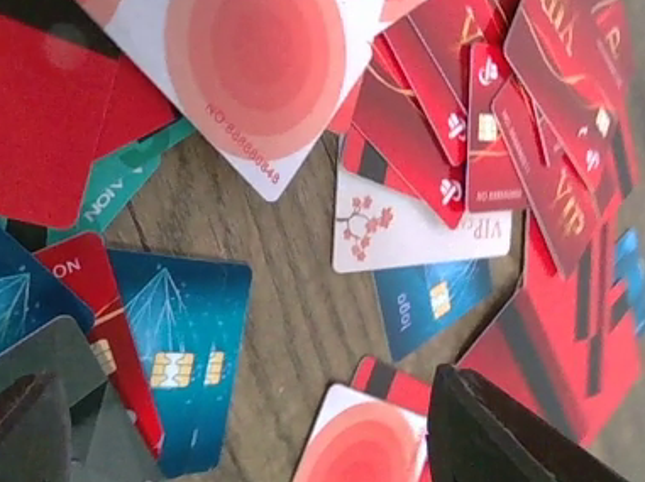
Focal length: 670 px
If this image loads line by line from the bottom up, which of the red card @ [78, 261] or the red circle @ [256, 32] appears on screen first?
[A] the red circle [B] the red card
B
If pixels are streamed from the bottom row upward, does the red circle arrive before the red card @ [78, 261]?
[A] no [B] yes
A
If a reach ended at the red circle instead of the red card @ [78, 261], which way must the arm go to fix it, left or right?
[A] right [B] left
B
